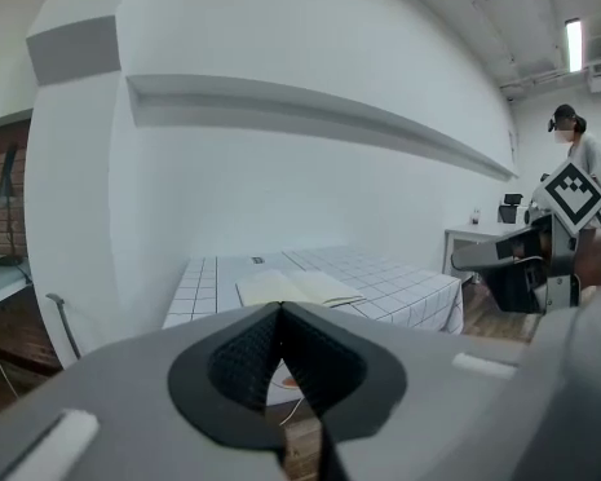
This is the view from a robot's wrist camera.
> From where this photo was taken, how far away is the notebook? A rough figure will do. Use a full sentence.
The notebook sits 51 centimeters from the camera.
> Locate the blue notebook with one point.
This image doesn't seem to have a blue notebook in it.
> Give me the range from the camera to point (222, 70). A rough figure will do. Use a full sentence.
Point (222, 70) lies at roughly 51 centimeters from the camera.
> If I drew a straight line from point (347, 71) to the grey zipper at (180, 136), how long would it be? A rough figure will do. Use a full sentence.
The camera can't see the grey zipper from here.
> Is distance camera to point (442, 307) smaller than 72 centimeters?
yes
